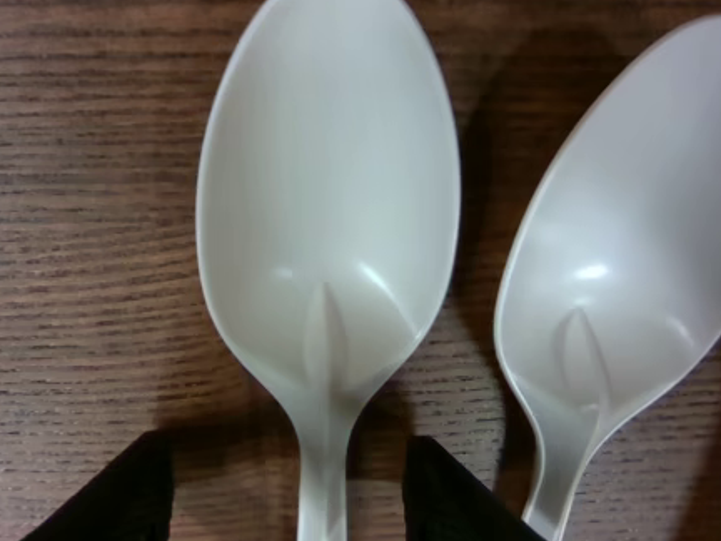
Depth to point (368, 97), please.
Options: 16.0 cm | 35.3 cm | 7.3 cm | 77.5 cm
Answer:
7.3 cm
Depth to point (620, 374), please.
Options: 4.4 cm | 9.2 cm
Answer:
9.2 cm
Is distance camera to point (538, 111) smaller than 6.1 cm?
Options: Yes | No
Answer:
No
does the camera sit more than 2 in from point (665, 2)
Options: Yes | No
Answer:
Yes
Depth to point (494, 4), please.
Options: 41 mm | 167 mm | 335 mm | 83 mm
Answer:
83 mm
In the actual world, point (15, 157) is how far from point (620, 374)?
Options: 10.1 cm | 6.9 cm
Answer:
10.1 cm
